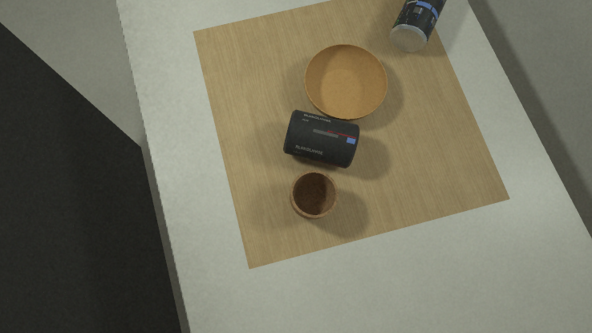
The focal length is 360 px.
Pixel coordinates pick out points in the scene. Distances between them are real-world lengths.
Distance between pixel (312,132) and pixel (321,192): 4.2 inches
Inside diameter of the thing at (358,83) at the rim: 5.5 inches
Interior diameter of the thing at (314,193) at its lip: 2.5 inches
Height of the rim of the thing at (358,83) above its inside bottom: 1.4 inches
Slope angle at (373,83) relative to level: 37°
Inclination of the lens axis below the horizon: 75°
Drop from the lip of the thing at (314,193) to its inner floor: 2.3 inches
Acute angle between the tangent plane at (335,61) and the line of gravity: 55°
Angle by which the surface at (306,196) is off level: 0°
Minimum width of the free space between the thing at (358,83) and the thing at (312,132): 0.2 inches
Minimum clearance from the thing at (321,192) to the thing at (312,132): 0.9 inches
